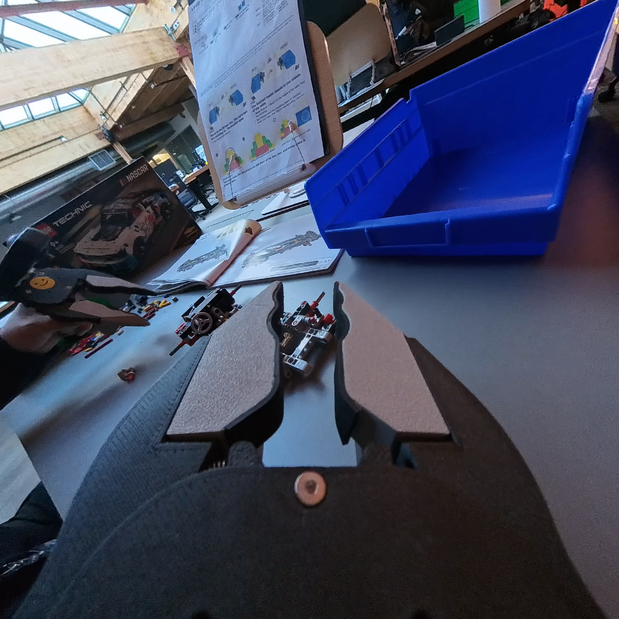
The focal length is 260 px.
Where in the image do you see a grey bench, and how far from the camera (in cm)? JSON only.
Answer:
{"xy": [469, 335], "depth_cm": 18.0}

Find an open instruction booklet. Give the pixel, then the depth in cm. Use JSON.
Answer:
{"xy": [254, 258], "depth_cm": 46.5}

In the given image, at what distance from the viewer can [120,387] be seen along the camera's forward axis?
1.209ft

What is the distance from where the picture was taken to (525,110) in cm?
33.0

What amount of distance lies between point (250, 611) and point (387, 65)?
6.228 ft

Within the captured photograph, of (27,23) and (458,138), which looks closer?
(458,138)

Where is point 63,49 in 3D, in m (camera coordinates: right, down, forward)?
(-4.015, -4.246, 4.241)

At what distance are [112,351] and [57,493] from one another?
26.9 centimetres

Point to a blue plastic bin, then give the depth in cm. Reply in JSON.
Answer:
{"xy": [469, 187], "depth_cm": 31.4}

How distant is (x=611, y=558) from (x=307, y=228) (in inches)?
17.67

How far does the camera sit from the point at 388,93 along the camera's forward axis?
1.44m

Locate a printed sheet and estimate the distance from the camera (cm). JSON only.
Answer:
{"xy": [258, 100], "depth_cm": 51.9}

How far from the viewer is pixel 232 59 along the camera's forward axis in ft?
1.73

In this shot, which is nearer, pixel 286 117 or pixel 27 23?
pixel 286 117

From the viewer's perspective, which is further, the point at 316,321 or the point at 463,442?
the point at 316,321

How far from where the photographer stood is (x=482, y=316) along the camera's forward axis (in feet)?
0.61

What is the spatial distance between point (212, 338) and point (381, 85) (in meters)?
1.68

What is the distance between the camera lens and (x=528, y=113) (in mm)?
331

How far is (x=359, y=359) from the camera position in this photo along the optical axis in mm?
85

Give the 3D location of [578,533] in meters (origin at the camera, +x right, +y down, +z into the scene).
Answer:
(0.104, 0.087, 0.101)

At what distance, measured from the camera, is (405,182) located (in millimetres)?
393
